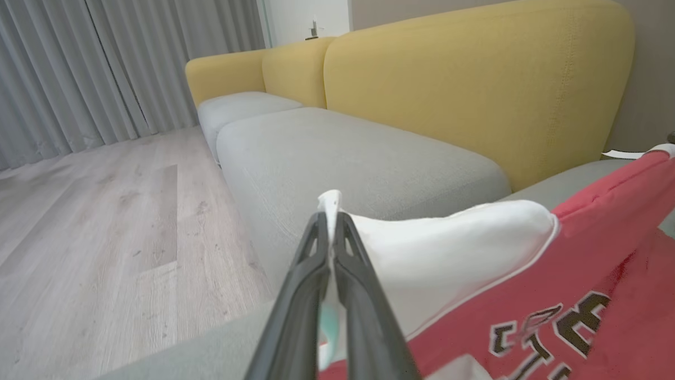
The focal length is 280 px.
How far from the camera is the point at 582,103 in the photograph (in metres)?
0.575

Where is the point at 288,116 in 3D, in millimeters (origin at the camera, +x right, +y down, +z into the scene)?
(-211, -315, 1192)

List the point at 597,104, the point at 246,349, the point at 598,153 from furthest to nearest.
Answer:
1. the point at 598,153
2. the point at 597,104
3. the point at 246,349

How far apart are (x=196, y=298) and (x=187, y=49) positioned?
2927mm

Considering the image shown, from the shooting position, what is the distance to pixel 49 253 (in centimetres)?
105.7

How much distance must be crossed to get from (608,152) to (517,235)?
873mm

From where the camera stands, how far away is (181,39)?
275.6 centimetres

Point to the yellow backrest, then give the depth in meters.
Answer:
(477, 87), 0.701 meters

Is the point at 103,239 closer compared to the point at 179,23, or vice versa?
the point at 103,239

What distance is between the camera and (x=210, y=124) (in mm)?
1529

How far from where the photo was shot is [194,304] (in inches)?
30.07

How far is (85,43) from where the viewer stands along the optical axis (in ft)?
7.821

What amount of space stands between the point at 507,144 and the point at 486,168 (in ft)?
0.340

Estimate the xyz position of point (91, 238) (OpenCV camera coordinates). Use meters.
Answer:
(-1.073, 0.212, 1.126)

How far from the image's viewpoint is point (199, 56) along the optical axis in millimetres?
2883

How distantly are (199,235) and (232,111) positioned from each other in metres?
0.765

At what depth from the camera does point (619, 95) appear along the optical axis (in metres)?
0.648

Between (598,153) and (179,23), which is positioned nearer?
(598,153)

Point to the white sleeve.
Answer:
(448, 251)
